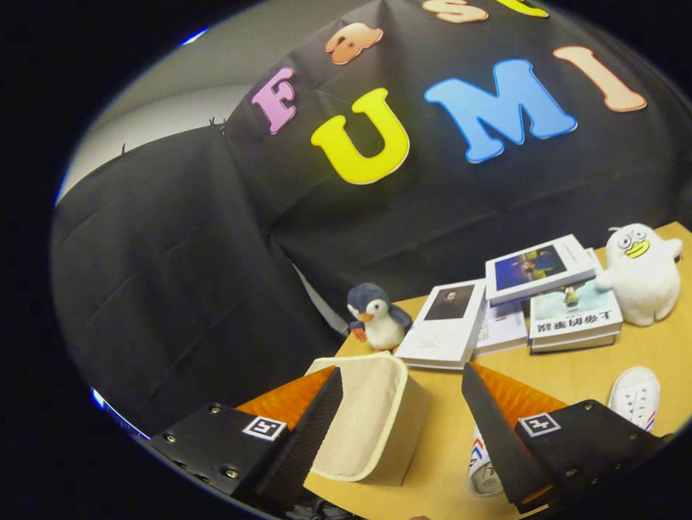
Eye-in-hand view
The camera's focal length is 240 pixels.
The photo places the surface at (532,253) at a depth of 18.3 inches.
The photo places the small penguin plush seen at (376,316) at a depth of 22.1 inches.
The photo places the surface at (329,192) at a depth of 34.7 inches.
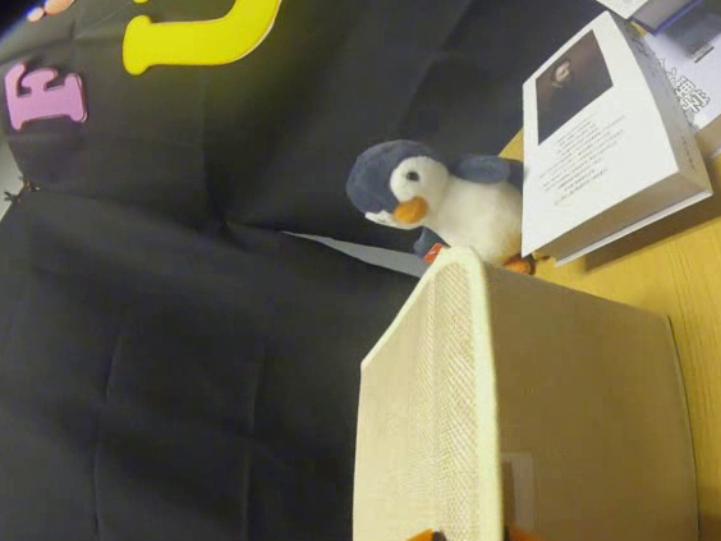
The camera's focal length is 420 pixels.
The photo places the surface at (698,221) at a depth of 8.8 inches.
The photo places the surface at (492,177) at a depth of 15.1 inches.
The photo places the surface at (308,519) at a depth of 30.1 inches.
